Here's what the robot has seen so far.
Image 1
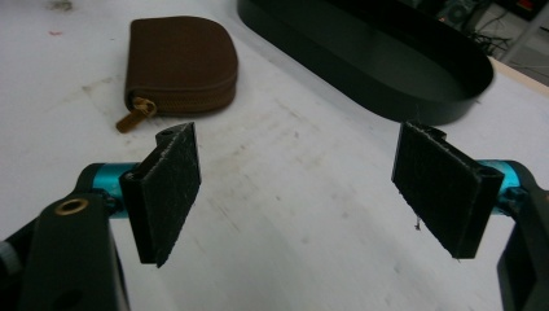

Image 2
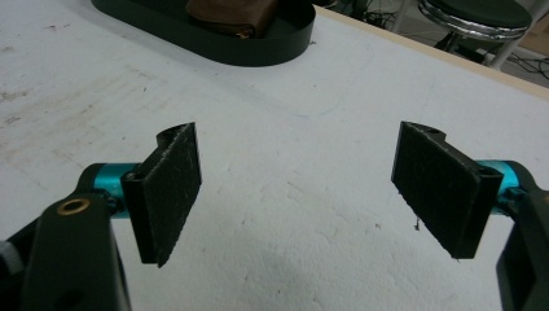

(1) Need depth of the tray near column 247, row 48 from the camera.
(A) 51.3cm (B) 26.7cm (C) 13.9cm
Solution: B
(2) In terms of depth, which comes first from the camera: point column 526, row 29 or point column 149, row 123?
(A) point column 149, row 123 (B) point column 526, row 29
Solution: A
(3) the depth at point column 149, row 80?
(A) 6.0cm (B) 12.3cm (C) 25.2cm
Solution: C
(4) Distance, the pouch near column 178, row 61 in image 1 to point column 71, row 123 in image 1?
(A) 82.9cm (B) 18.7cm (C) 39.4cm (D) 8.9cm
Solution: D
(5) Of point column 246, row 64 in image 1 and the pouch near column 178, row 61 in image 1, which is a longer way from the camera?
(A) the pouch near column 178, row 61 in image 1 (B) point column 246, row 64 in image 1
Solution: B
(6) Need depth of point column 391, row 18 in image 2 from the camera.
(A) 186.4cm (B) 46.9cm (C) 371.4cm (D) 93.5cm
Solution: A
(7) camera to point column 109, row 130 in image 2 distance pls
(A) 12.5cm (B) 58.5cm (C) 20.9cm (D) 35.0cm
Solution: C
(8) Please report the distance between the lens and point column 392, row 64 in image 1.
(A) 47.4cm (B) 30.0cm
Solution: B
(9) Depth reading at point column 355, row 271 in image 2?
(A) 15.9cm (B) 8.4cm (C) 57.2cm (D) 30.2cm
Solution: A
